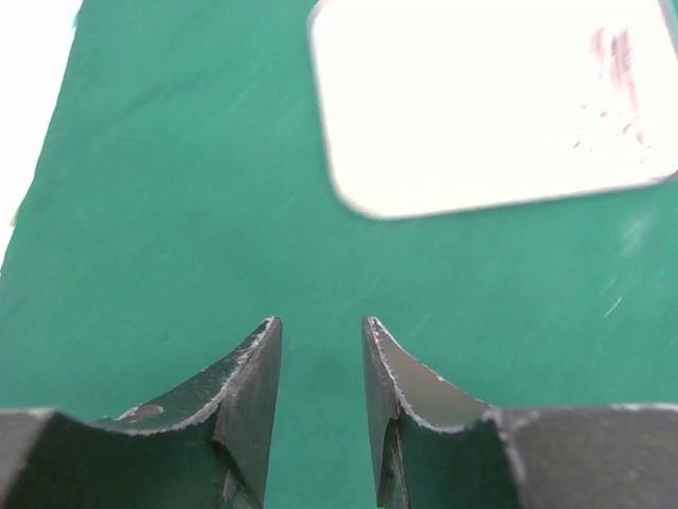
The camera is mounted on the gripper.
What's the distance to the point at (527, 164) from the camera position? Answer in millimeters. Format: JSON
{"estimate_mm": 268}
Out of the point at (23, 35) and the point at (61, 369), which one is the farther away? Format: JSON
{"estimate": "point at (23, 35)"}
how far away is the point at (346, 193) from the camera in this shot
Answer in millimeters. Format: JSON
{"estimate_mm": 255}
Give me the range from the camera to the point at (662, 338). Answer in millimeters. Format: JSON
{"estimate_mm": 249}
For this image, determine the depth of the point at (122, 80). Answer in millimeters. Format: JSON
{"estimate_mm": 265}
